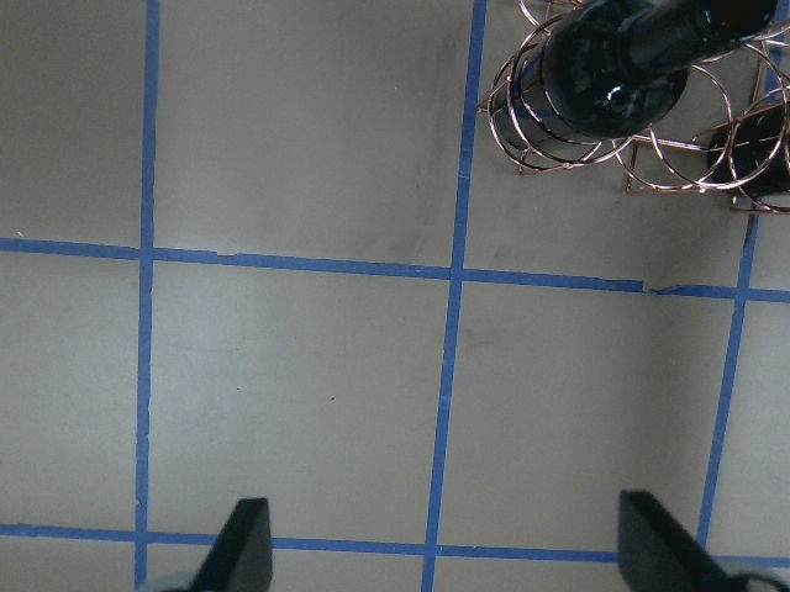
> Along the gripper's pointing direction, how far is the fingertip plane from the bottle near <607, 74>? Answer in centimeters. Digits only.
11.3
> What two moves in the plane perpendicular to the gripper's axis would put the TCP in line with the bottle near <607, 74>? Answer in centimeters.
8.3 to the right, 15.0 up
